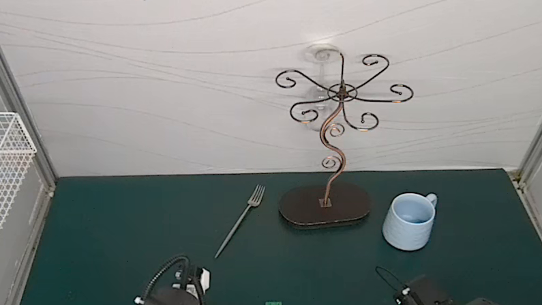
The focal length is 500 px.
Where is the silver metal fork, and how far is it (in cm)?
(257, 196), 119.3 cm
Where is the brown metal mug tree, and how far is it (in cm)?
(314, 205), 116.8 cm
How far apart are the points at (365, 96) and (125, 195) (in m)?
0.608
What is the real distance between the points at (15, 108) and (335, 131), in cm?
68.6
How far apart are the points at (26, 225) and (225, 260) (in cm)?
48.9
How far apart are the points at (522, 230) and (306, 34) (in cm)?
66.2
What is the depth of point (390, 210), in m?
1.080
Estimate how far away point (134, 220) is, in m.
1.138
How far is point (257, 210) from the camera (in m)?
1.170
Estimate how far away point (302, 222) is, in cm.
113.5
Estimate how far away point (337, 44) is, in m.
1.012
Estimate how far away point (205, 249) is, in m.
1.098
